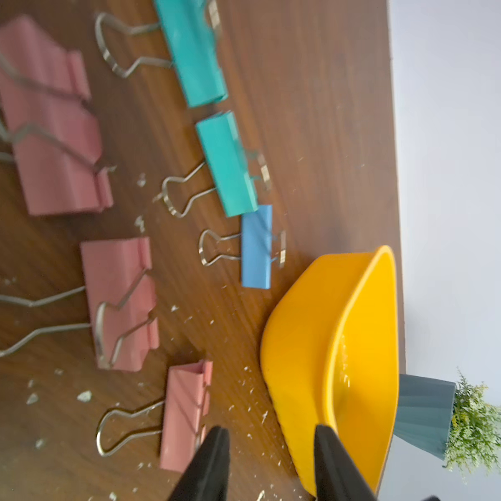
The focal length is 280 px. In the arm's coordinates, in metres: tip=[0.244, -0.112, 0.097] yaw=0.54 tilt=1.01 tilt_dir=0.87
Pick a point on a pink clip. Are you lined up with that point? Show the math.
Pink clip: pixel (182, 432)
Going straight down, the gripper lands at: (130, 362)
Error right in the picture: about 0.017 m
Error up in the picture: about -0.042 m
Picture right, in the arm's axes = (cos(yaw), sin(yaw)) = (cos(0.54), sin(0.54)) = (0.858, 0.514)
Picture up, in the arm's axes = (-sin(yaw), cos(yaw)) = (-0.514, 0.858)
Move = error right * picture right + error up * picture up = 0.017 * (0.858, 0.514) + (-0.042) * (-0.514, 0.858) = (0.036, -0.027) m
Target = tip + move = (0.244, -0.112) + (0.036, -0.027) = (0.280, -0.139) m
Distance to move = sqrt(0.036^2 + (-0.027)^2) = 0.045 m
Lined up (within 0.02 m)? 0.045 >= 0.02, so no
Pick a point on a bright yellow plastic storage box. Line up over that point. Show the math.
Bright yellow plastic storage box: pixel (330, 340)
Going straight down, the gripper lands at: (130, 362)
Error right in the picture: about 0.086 m
Error up in the picture: about -0.004 m
Picture right, in the arm's axes = (cos(yaw), sin(yaw)) = (cos(0.54), sin(0.54)) = (0.858, 0.514)
Picture up, in the arm's axes = (-sin(yaw), cos(yaw)) = (-0.514, 0.858)
Move = error right * picture right + error up * picture up = 0.086 * (0.858, 0.514) + (-0.004) * (-0.514, 0.858) = (0.076, 0.041) m
Target = tip + move = (0.244, -0.112) + (0.076, 0.041) = (0.320, -0.071) m
Distance to move = sqrt(0.076^2 + 0.041^2) = 0.086 m
Already lined up (within 0.02 m)? 0.086 >= 0.02, so no
